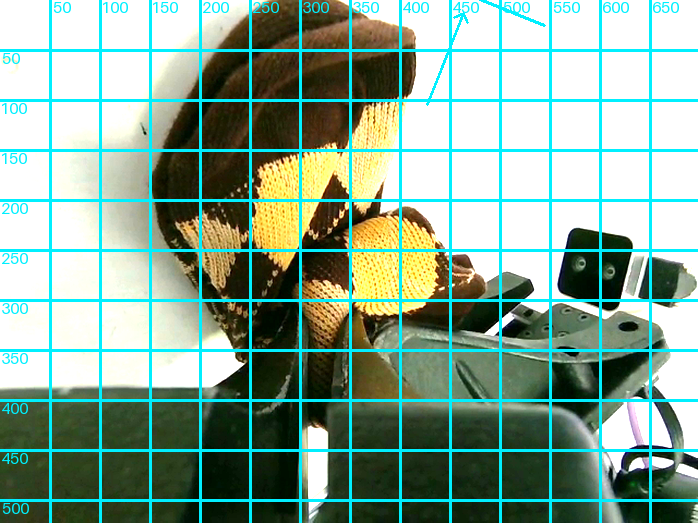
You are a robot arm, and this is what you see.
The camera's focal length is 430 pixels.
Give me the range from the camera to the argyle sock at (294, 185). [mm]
105 millimeters
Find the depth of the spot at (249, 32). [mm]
90 millimeters
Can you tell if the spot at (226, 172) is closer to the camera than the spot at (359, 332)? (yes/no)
yes
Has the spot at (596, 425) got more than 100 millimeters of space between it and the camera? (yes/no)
yes
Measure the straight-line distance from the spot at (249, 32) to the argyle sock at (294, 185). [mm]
34 millimeters
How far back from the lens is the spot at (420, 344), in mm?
147 millimeters
